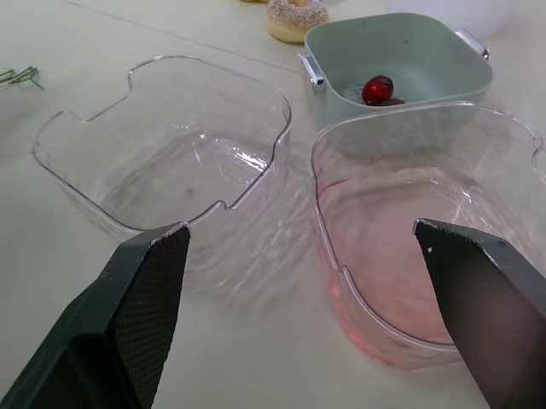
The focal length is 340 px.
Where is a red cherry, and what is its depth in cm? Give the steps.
Location: (378, 89)
Opposite edges: (371, 80), (384, 100)
Span in pixels = √((384 - 371)² + (100 - 80)²) = 24 px
Real span ≈ 2.4 cm
Distance = focal length · real span / span in pixels = 340 · 2.4 / 24 = 34.0 cm
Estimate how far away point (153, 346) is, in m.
0.070
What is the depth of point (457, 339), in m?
0.080
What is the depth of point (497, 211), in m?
0.255
